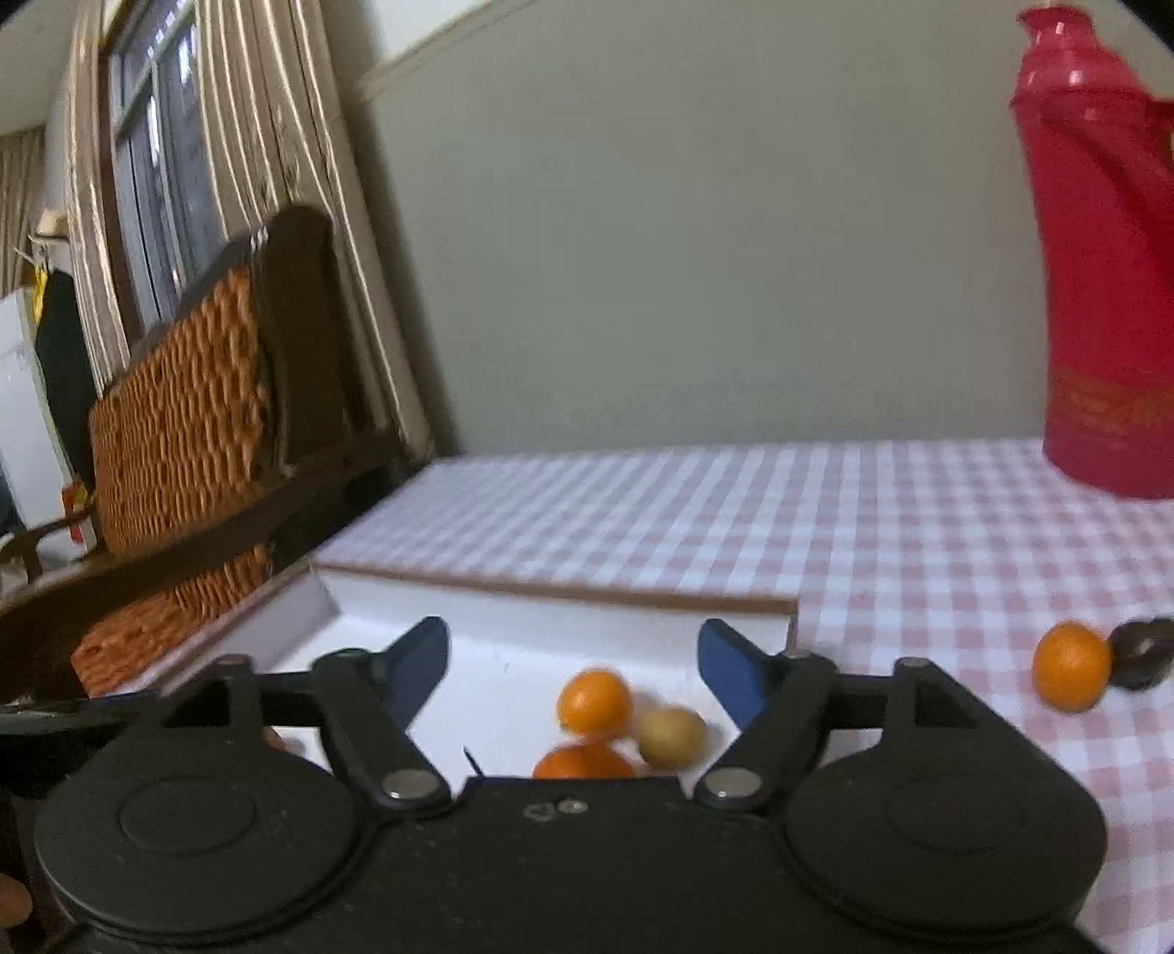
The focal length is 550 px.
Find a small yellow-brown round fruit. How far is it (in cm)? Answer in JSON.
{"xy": [670, 737], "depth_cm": 18.4}
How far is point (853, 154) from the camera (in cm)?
35.7
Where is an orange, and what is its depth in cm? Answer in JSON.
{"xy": [596, 700], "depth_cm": 20.9}
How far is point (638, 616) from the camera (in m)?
0.243
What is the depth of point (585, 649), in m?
0.266
